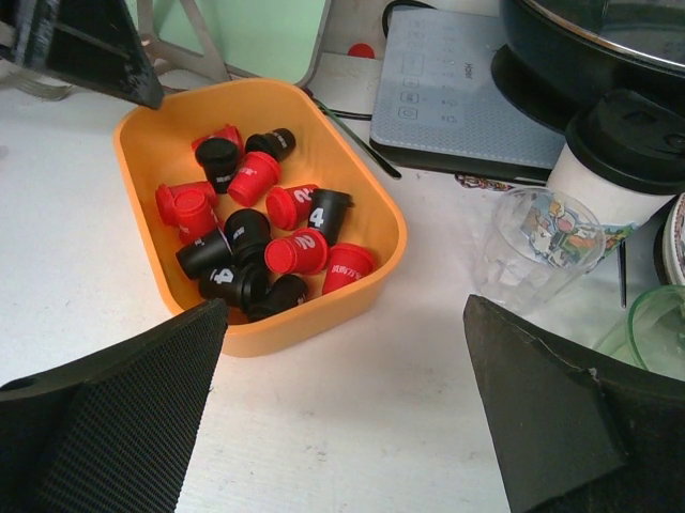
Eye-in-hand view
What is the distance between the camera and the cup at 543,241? I'd say 0.328 meters.
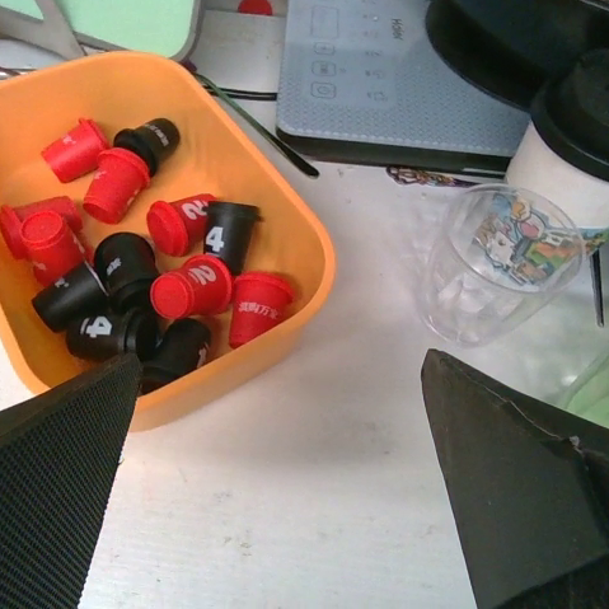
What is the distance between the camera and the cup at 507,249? I'd say 0.306 meters.
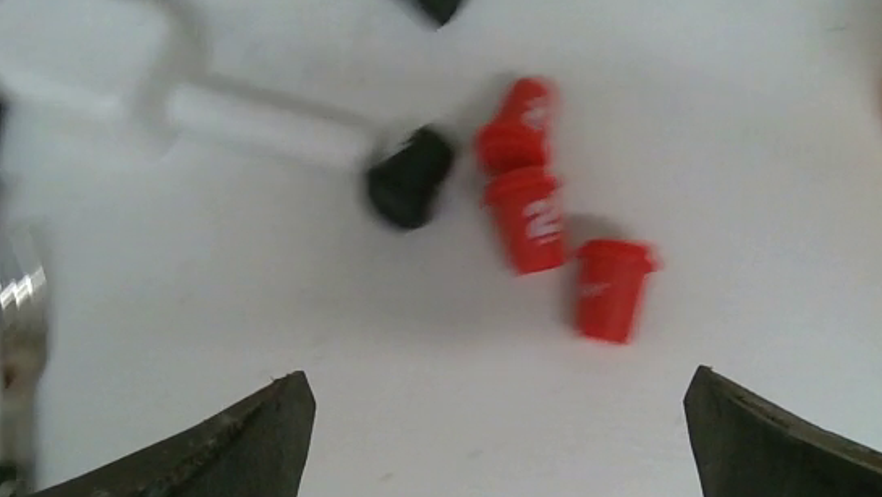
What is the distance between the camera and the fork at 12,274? I'd say 0.289 meters.
